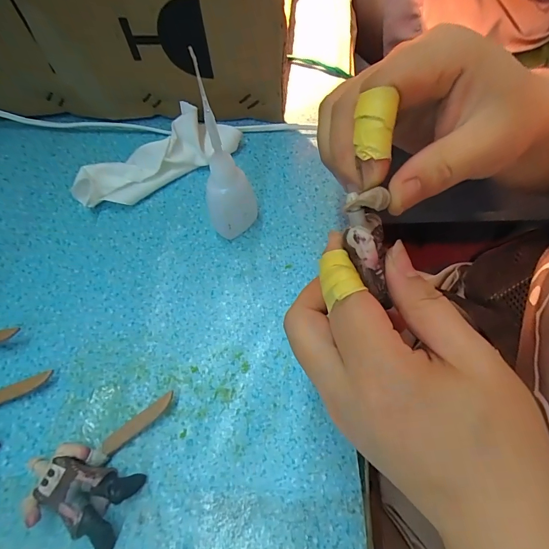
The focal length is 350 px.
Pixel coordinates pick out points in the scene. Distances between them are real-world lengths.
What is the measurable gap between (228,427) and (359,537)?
8.3 centimetres

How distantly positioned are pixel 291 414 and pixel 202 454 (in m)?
0.05

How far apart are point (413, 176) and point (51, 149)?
0.30m

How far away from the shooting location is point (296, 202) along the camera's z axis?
0.27m

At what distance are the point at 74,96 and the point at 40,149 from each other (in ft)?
0.18

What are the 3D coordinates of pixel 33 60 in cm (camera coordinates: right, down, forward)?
(-18.2, -16.1, 26.5)

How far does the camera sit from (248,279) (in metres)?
0.24

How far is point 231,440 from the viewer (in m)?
0.19

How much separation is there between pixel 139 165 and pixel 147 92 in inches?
2.66

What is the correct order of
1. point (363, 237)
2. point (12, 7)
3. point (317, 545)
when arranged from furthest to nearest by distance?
point (12, 7) > point (317, 545) > point (363, 237)

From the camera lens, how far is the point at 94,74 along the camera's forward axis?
27.7cm

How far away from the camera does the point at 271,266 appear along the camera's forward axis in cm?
24.4

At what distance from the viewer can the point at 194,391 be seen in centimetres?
20.7

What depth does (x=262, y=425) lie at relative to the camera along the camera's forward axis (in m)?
0.20

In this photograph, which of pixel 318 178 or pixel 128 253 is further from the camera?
pixel 318 178

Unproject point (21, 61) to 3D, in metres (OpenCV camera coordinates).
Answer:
(-0.191, -0.161, 0.266)

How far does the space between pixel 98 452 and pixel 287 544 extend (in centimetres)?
10.7

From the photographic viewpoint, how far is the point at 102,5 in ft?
0.74

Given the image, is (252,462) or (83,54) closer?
(252,462)

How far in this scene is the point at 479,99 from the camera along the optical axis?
0.503 feet

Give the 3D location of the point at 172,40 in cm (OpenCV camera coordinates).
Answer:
(-7.1, -16.1, 24.4)

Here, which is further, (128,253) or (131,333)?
(128,253)

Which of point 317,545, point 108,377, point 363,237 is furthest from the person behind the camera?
point 108,377
